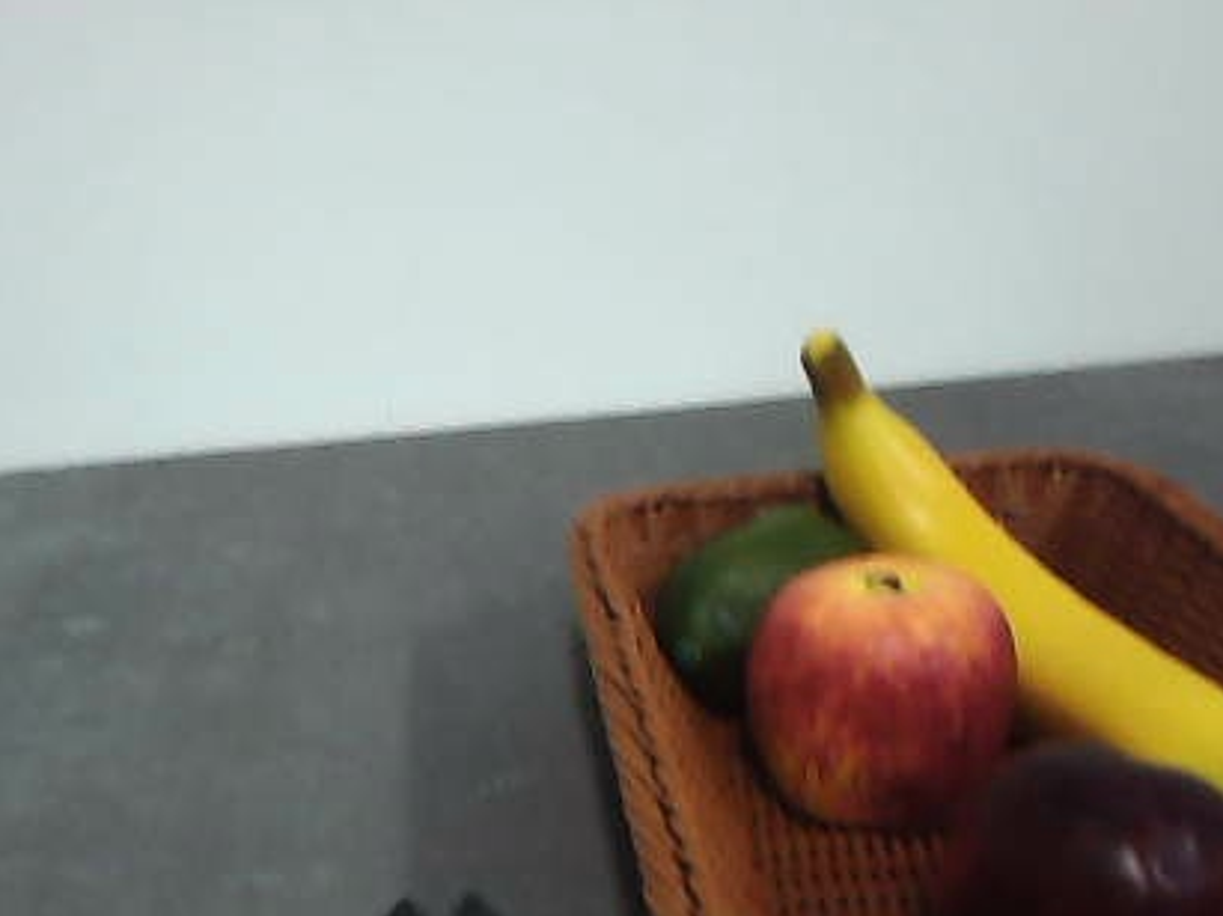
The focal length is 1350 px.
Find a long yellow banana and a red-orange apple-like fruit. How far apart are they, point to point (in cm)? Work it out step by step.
Long yellow banana: at (1096, 679), depth ≈ 36.1 cm
Red-orange apple-like fruit: at (885, 649), depth ≈ 34.0 cm
Offset across the image ≈ 6.3 cm
Depth offset = 36.1 − 34.0 = 2.1 cm
Distance = √(offset across the image² + depth offset²) = √(6.3² + 2.1²) = 6.6 cm
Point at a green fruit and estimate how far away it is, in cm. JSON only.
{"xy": [712, 596], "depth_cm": 41.2}
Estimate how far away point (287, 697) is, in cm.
49.2
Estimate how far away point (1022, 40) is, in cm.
67.0
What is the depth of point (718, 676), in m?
0.410
